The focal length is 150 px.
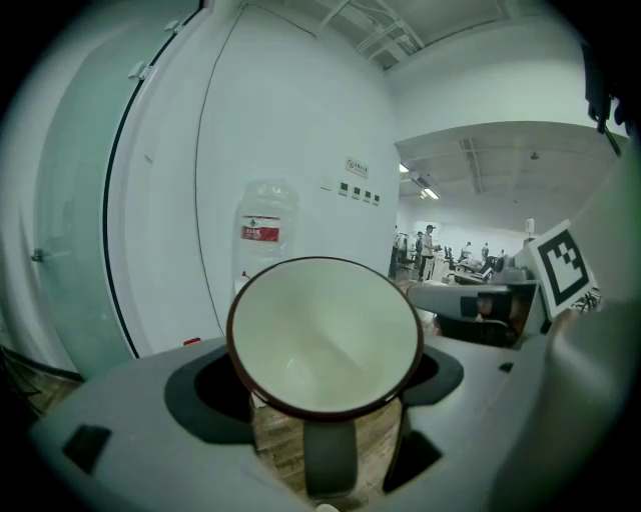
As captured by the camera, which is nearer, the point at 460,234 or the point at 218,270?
the point at 218,270

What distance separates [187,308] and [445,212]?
22.854 feet

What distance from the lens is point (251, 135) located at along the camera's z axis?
0.653 m

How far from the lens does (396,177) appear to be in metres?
1.413

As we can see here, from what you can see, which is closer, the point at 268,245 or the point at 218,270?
the point at 268,245

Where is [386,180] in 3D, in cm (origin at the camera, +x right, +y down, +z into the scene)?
(64.1, -74.1, 132.9)

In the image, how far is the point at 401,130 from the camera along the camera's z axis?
4.013 feet

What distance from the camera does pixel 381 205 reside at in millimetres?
1346

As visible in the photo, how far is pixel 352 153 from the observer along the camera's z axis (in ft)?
3.432

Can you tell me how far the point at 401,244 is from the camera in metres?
4.769

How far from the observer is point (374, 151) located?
46.07 inches

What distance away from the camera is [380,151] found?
121.4cm

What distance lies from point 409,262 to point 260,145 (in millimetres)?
5061

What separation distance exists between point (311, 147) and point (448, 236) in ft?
19.917

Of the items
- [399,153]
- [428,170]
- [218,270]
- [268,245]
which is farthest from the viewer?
[428,170]

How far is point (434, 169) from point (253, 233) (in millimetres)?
5549

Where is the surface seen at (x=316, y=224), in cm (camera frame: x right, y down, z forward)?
(-2.6, -21.1, 100.9)

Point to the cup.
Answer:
(323, 336)
